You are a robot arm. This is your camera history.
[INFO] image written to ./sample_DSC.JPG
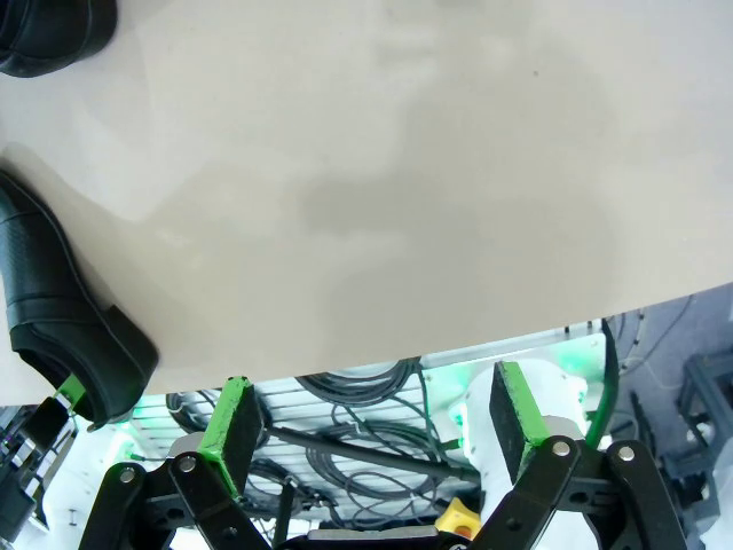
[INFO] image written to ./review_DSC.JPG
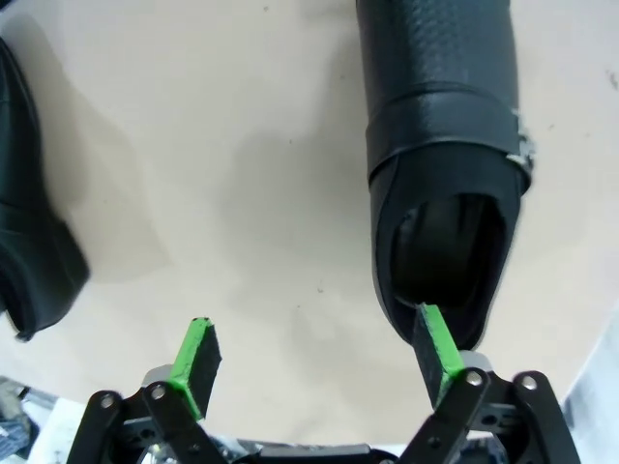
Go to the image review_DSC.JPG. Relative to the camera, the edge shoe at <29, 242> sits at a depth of 22.3 cm.
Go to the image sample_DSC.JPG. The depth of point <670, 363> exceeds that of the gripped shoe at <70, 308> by 111.2 cm.
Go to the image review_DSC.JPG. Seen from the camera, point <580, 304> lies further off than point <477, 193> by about 14.1 cm.
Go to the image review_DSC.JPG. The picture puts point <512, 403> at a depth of 8.2 cm.
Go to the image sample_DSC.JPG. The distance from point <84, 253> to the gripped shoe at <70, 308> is 5.4 cm.
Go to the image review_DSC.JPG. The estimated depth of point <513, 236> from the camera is 13.8 cm.
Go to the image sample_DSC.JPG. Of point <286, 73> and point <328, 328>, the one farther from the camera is point <328, 328>.
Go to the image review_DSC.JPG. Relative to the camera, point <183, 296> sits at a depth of 30.2 cm.
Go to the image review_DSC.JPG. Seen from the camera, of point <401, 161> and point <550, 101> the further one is point <550, 101>.
